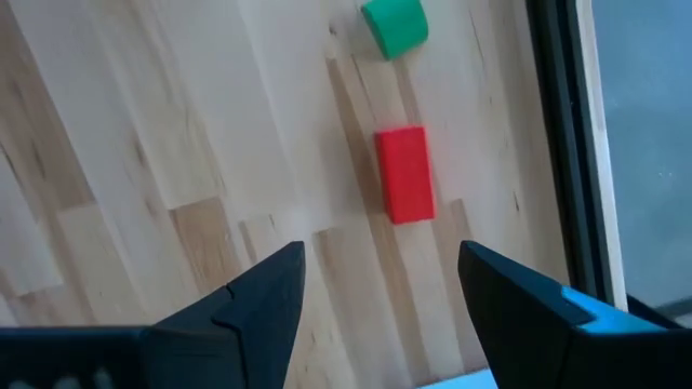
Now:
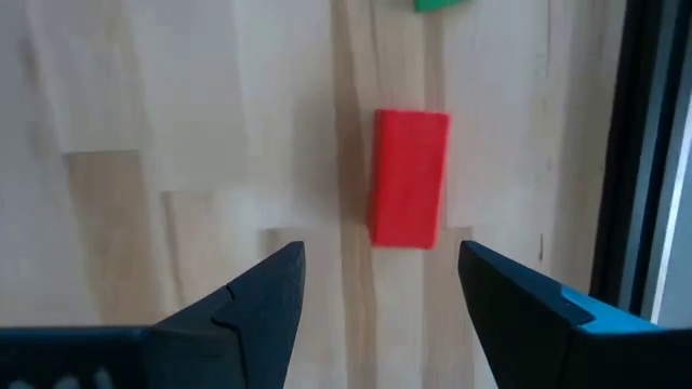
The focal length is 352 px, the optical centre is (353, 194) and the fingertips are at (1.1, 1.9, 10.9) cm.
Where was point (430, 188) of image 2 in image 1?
[423, 177]
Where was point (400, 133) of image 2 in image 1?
[394, 145]
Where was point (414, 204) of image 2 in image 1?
[415, 190]
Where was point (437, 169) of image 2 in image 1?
[424, 164]
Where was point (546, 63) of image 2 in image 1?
[484, 73]
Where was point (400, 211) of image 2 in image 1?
[406, 196]
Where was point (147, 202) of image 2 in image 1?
[229, 229]
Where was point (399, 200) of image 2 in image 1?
[404, 189]
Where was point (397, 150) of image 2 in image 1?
[395, 158]
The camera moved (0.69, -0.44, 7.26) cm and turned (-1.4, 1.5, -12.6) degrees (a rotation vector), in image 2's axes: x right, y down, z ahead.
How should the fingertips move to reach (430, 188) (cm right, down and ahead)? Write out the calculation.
Match in image 1: (423, 177)
Lens distortion: small, but the shift is too small to rely on once the turn is undone
Estimated depth ≈ 15.2 cm
Right of the camera = (x - centre x) × depth / focal length = (430 - 353) × 15.2 / 352 = 3.3 cm
Down from the camera = (y - centre y) × depth / focal length = (188 - 194) × 15.2 / 352 = -0.3 cm
Offset = (right, down, depth) - fingertips = (3.3, -0.3, 15.2) - (1.1, 1.9, 10.9) = (2.2, -2.2, 4.3) cm
Is that point where the fingertips would close? no
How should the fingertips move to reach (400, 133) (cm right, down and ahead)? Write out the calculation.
Match in image 1: (394, 145)
Lens distortion: small
Without the rotation = (394, 145) rotated by (1.4, -1.5, 12.6) degrees = (396, 146)
Shift in y = 146 - 133 = 13 px
Pixels from centre = 146 - 194 = -48 px
Depth = (focal length × move down - pixels from centre × move ahead) / shift = (352 × (-0.44) - (-48) × 7.26) / 13 = (-154.88 - (-348.48)) / 13 = 193.6 / 13 = 14.9 cm
Right of the camera = (x - centre x) × depth / focal length = (400 - 353) × 14.9 / 352 = 2.0 cm
Down from the camera = (y - centre y) × depth / focal length = (133 - 194) × 14.9 / 352 = -2.6 cm
Offset = (right, down, depth) - fingertips = (2.0, -2.6, 14.9) - (1.1, 1.9, 10.9) = (0.9, -4.5, 4.0) cm
Is that point where the fingertips would close? no
